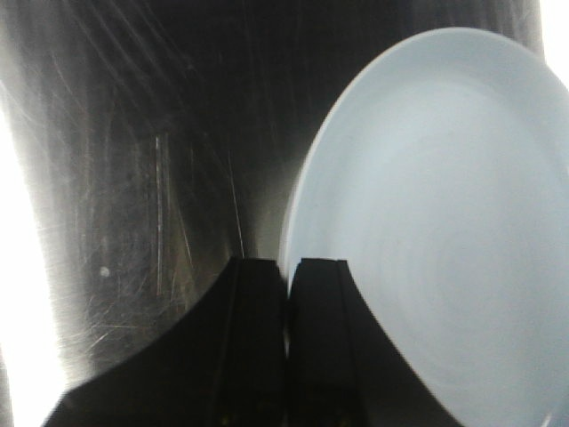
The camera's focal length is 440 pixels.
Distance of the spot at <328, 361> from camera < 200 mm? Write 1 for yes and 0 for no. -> 1
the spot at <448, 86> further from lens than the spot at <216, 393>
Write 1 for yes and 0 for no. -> 1
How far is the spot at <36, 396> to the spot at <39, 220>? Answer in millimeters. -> 71 mm
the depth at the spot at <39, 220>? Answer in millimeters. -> 184 mm
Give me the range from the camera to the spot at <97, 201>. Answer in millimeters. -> 188 mm
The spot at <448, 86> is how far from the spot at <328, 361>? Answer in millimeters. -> 134 mm
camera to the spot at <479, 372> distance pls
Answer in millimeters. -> 181 mm
